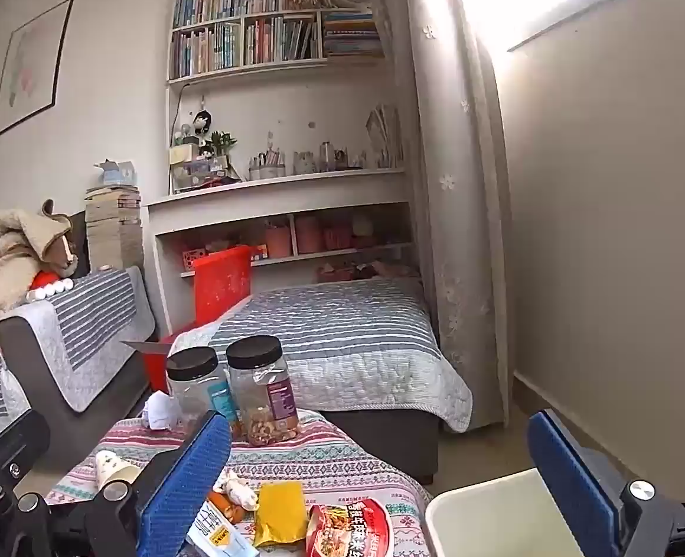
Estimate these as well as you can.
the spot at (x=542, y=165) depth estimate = 2.6 ft
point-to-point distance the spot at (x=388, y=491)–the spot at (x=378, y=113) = 4.6 ft
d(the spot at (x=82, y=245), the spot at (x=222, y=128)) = 2.6 ft
